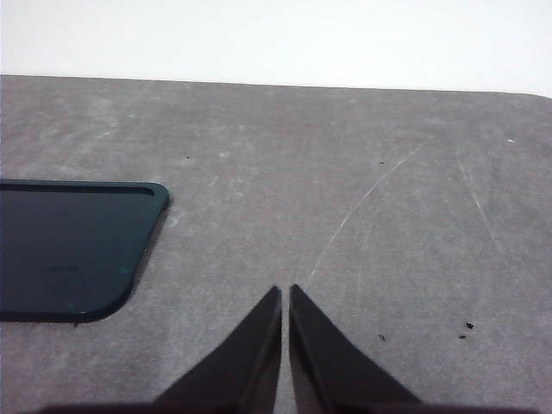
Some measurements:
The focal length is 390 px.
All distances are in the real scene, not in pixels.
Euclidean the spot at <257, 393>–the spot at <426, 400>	17.6 cm
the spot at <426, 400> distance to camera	21.7 cm
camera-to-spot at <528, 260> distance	32.1 cm
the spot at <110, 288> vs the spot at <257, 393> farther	The spot at <110, 288>
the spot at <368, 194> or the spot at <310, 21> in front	The spot at <368, 194>
